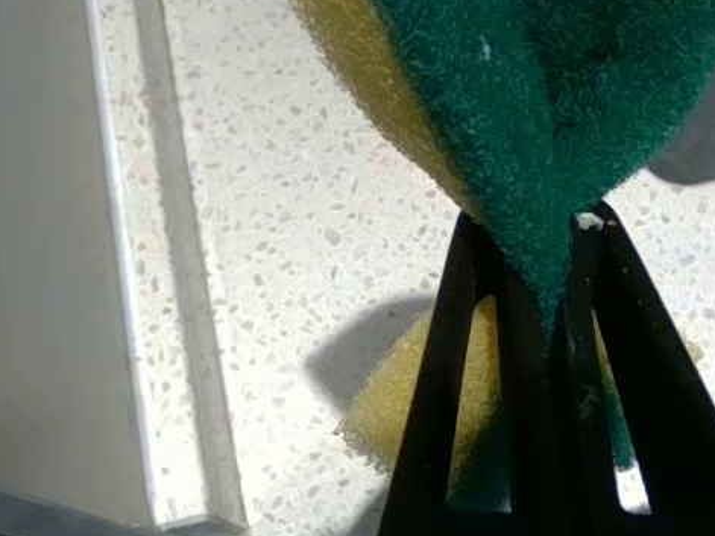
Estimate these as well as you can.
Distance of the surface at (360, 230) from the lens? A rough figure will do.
approx. 0.34 metres

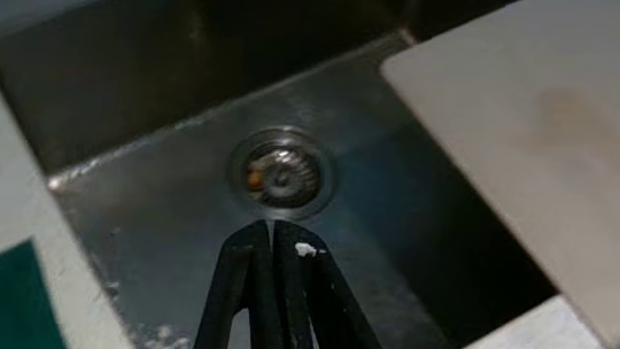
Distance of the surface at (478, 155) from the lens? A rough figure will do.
approx. 0.57 metres

